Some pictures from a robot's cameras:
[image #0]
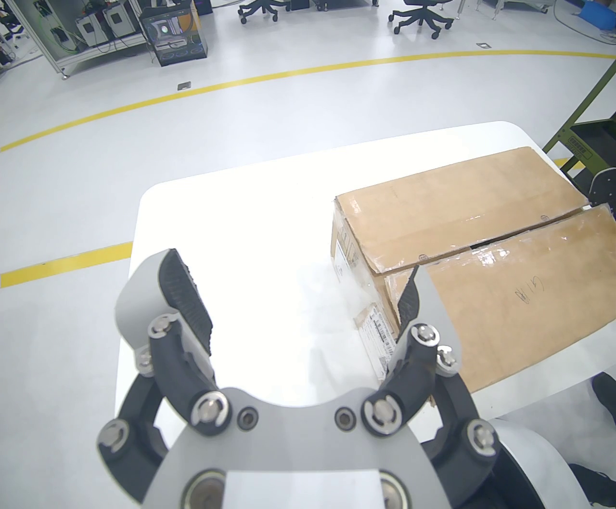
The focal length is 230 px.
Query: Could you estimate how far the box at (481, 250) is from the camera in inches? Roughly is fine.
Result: 10 inches from the camera.
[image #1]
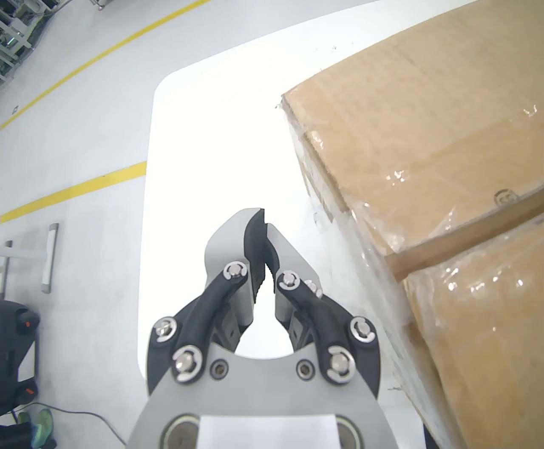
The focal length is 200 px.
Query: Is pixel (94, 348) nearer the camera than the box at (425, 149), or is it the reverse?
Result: The box at (425, 149) is closer.
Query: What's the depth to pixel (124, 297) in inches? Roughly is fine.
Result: 42 inches, roughly.
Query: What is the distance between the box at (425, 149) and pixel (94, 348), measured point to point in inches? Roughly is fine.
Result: I get 62 inches.
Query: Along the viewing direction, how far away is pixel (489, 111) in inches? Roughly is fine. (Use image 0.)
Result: It's about 63 inches away.
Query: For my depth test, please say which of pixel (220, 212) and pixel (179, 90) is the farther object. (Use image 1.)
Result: Farther: pixel (179, 90)
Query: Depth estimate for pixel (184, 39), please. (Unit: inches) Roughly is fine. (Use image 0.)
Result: The depth is 78 inches.
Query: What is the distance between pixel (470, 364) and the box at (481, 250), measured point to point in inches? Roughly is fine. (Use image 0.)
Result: Around 5 inches, point to point.
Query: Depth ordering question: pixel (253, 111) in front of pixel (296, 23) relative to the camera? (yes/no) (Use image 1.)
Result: yes
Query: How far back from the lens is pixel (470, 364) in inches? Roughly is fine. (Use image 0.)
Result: Somewhere near 8 inches.
